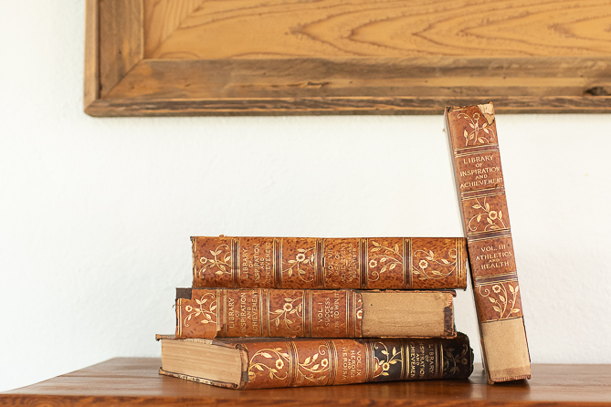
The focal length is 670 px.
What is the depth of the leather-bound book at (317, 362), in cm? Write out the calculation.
Edge pixels: (161, 364), (473, 360)
Physical size ~ 30.8 cm
Size in pixels = sqrt((473 - 161)**2 + (364 - 360)**2) = 312 px
Distance from the camera = focal length * physical size / size in pixels = 670 * 30.8 / 312 = 66.1 cm
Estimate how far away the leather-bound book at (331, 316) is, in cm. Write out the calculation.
Edge pixels: (176, 313), (452, 313)
Physical size ~ 27.8 cm
Size in pixels = 452 - 176 = 276 px
Distance from the camera = focal length * physical size / size in pixels = 670 * 27.8 / 276 = 67.5 cm
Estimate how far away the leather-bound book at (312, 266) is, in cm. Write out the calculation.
Edge pixels: (192, 263), (466, 263)
Physical size ~ 28.4 cm
Size in pixels = 466 - 192 = 274 px
Distance from the camera = focal length * physical size / size in pixels = 670 * 28.4 / 274 = 69.4 cm
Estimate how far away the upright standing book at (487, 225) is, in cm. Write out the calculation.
Edge pixels: (468, 105), (508, 382)
Physical size ~ 28.2 cm
Size in pixels = sqrt((508 - 468)**2 + (382 - 105)**2) = 280 px
Distance from the camera = focal length * physical size / size in pixels = 670 * 28.2 / 280 = 67.5 cm
